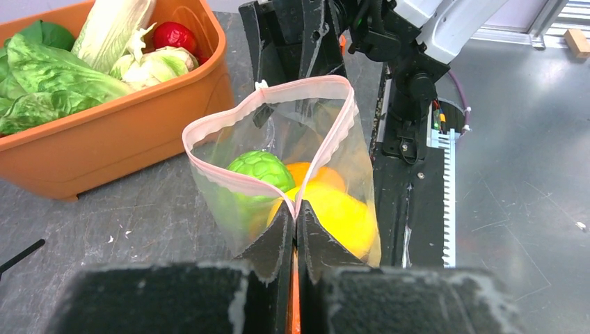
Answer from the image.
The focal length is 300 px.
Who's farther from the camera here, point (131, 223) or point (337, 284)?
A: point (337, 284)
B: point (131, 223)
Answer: B
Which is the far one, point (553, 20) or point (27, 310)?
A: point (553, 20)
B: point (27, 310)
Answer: A
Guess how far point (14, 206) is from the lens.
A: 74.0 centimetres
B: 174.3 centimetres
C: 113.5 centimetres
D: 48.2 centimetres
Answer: D
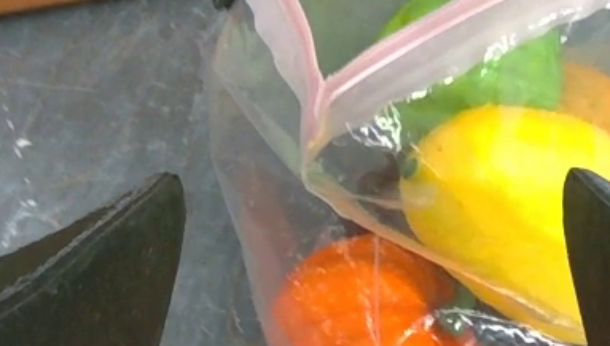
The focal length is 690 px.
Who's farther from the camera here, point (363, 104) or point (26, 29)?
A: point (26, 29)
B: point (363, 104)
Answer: A
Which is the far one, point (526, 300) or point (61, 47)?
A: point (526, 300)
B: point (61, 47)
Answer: B
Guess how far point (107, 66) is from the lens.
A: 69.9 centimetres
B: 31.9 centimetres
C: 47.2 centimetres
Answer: C
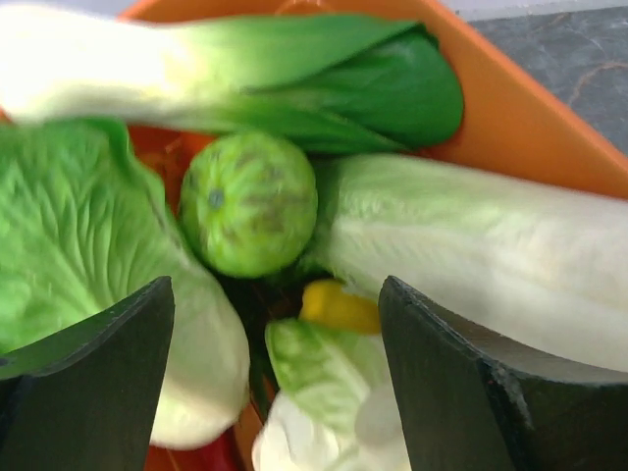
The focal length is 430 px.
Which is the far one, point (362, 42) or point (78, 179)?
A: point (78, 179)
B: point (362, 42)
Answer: B
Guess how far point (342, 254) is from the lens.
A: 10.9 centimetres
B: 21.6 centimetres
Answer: B
